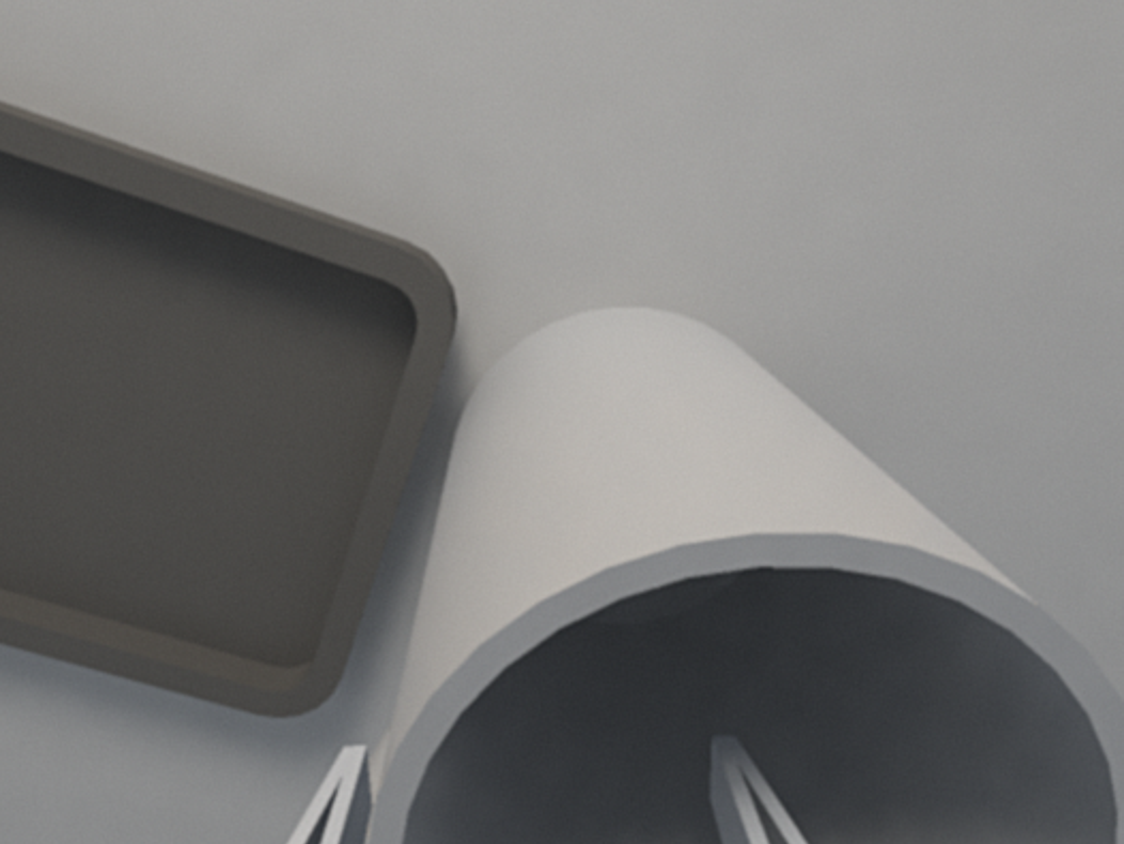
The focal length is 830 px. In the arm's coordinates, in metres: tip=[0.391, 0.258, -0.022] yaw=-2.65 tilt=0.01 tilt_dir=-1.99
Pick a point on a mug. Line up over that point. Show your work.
Mug: pixel (633, 693)
Spot straight below the gripper: (530, 521)
Error right in the image ~ 0.019 m
Error up in the image ~ -0.025 m
Image right, in the arm's axes = (cos(yaw), sin(yaw)) = (cos(-2.65), sin(-2.65)) = (-0.882, -0.472)
Image up, in the arm's axes = (-sin(yaw), cos(yaw)) = (0.472, -0.882)
Move = error right * image right + error up * image up = 0.019 * (-0.882, -0.472) + (-0.025) * (0.472, -0.882) = (-0.029, 0.013) m
Goal = tip + move = (0.391, 0.258) + (-0.029, 0.013) = (0.362, 0.271) m
Length of the move = sqrt((-0.029)**2 + 0.013**2) = 0.032 m
Lined up before moving (within 0.02 m)? 0.032 >= 0.02, so no
